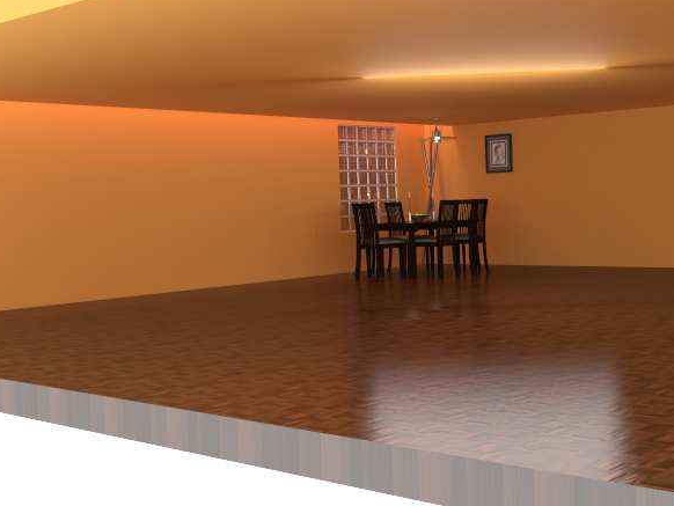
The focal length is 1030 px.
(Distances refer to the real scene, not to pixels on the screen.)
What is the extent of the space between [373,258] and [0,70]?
5788mm

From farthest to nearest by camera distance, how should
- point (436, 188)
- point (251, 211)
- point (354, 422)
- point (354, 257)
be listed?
point (436, 188) → point (354, 257) → point (251, 211) → point (354, 422)

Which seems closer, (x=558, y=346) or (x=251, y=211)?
(x=558, y=346)

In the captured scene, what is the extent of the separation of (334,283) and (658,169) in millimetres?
3716

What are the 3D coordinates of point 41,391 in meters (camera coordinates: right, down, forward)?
(-1.38, 0.65, 4.75)

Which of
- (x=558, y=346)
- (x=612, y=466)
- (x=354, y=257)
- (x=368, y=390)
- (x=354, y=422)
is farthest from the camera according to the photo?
(x=354, y=257)

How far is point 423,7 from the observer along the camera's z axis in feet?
16.0

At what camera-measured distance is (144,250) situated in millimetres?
9681

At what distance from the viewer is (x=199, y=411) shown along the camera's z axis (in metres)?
4.03

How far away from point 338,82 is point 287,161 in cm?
347

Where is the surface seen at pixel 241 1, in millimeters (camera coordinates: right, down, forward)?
(-427, -1123, 4551)

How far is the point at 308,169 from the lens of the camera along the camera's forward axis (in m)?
11.4

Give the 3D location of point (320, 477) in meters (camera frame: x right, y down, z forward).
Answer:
(-0.06, 0.79, 3.61)

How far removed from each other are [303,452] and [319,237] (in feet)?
26.1

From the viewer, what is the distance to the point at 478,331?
6217mm

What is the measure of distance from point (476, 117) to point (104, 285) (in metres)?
4.67

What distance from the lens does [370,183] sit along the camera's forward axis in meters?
12.2

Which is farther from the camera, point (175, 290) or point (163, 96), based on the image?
point (175, 290)

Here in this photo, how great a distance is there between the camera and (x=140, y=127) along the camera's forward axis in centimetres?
964

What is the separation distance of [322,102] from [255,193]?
190 centimetres

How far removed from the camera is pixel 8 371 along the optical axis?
5219 millimetres

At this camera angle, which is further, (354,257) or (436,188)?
(436,188)

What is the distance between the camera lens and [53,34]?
17.0ft
